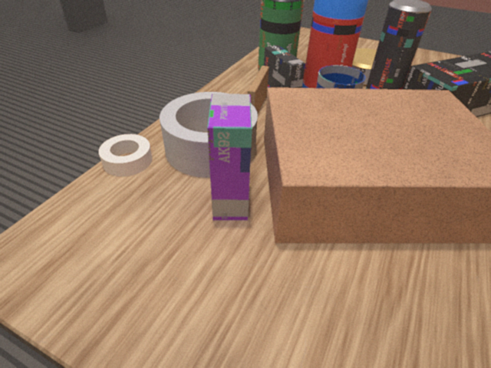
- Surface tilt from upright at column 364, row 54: 90 deg
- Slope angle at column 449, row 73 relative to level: 0 deg
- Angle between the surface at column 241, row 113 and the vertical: 90 deg
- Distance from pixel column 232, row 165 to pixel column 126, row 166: 0.144 metres
